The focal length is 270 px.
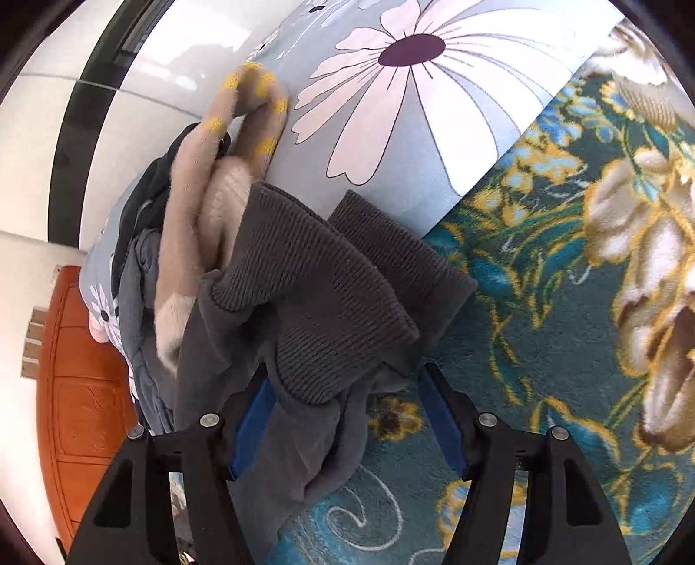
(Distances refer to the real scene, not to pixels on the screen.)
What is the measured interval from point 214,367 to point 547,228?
0.18 meters

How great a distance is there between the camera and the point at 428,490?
11.7cm

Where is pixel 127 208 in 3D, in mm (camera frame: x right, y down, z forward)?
(-278, -114, 239)

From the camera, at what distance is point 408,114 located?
0.348 ft

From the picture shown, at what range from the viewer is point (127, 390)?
0.85m

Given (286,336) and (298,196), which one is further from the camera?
(298,196)

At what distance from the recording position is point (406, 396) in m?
0.14

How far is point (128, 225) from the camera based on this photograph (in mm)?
245

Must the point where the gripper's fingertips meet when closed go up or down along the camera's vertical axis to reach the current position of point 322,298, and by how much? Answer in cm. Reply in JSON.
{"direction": "up", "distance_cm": 3.6}

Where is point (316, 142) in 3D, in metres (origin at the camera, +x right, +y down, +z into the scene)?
(-0.020, -0.103, 0.154)

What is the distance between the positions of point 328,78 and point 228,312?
7.68 inches

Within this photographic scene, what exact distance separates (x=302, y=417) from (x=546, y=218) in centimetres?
14.9

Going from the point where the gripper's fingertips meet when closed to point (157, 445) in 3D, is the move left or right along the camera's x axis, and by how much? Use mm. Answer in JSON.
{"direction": "left", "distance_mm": 62}

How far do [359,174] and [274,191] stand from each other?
5.8 cm

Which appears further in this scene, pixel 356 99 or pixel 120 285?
pixel 120 285

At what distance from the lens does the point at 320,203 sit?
0.471 feet

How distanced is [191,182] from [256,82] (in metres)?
0.12

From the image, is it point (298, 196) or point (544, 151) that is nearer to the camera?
point (544, 151)

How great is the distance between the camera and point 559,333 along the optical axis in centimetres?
9.0

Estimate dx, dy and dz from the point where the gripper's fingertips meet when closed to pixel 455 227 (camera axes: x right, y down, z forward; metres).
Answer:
(0.058, -0.075, 0.004)

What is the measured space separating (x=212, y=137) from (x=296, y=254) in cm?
16.5

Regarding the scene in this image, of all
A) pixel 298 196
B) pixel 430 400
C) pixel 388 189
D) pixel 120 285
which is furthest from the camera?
pixel 120 285

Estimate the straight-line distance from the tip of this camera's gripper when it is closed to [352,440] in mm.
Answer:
41

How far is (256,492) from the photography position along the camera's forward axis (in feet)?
0.43

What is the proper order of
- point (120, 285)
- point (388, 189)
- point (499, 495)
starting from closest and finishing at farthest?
point (499, 495), point (388, 189), point (120, 285)

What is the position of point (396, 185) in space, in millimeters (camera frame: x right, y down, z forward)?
(25, -55, 121)

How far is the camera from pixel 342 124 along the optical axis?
0.14 meters
